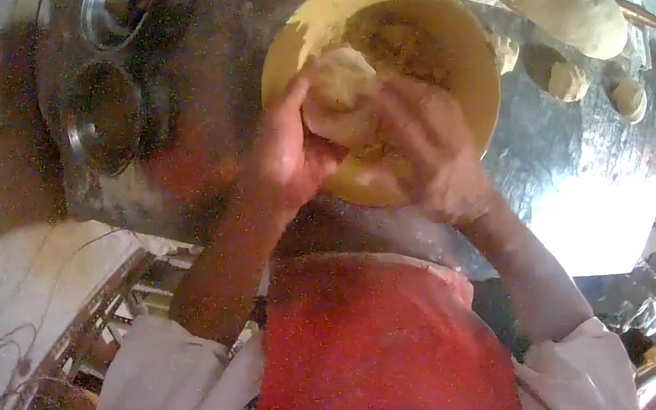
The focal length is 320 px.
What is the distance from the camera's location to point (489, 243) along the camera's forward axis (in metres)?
0.283

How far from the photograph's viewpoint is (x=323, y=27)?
353 millimetres

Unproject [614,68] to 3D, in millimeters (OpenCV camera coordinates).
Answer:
(502, -238, 356)

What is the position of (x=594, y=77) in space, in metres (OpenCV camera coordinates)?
(0.452, -0.214, 0.372)

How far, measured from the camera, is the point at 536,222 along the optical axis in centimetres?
48.4

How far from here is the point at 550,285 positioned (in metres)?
0.273

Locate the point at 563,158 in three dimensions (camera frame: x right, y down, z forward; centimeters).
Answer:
(40.0, -7.3, 43.4)

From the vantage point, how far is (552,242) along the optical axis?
49.8 centimetres

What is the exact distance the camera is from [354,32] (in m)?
0.370

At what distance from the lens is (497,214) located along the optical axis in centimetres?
27.7

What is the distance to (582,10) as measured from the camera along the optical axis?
0.914 feet

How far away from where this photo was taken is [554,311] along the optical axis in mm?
270
